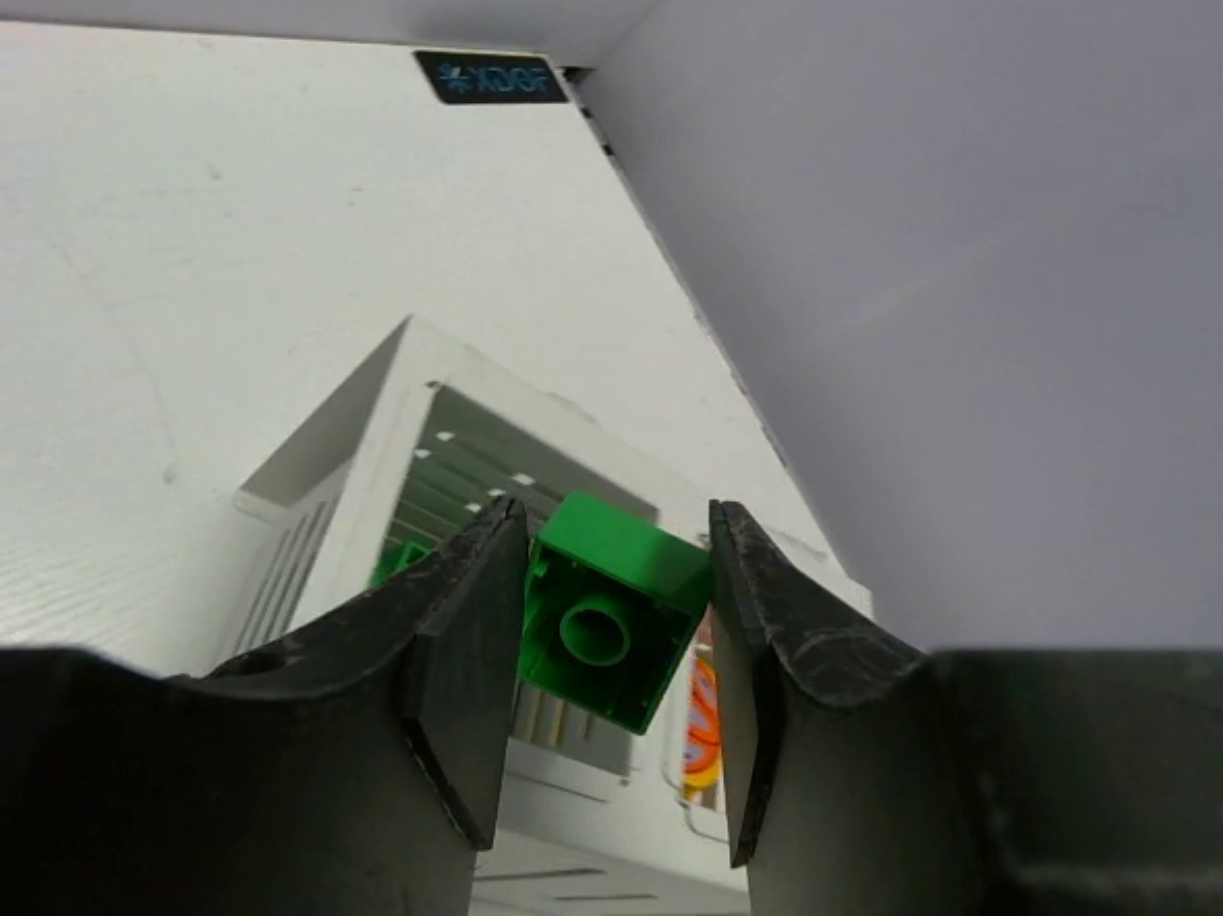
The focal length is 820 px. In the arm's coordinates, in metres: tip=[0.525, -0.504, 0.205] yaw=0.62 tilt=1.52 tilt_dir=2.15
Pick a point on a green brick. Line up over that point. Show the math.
Green brick: pixel (604, 637)
Going straight down, the gripper lands at: (618, 517)
Gap right in the image: about 0.005 m
Gap up in the image: about -0.018 m
Image right, in the arm's axes = (cos(yaw), sin(yaw)) = (cos(0.62), sin(0.62)) = (0.814, 0.581)
Image up, in the arm's axes = (-sin(yaw), cos(yaw)) = (-0.581, 0.814)
Move = gap right * image right + gap up * image up = 0.005 * (0.814, 0.581) + (-0.018) * (-0.581, 0.814) = (0.015, -0.012) m
Target = tip + move = (0.525, -0.504) + (0.015, -0.012) = (0.540, -0.516) m
Distance to move = sqrt(0.015^2 + (-0.012)^2) = 0.019 m
Lined up already (within 0.02 m)? 0.019 < 0.02, so yes
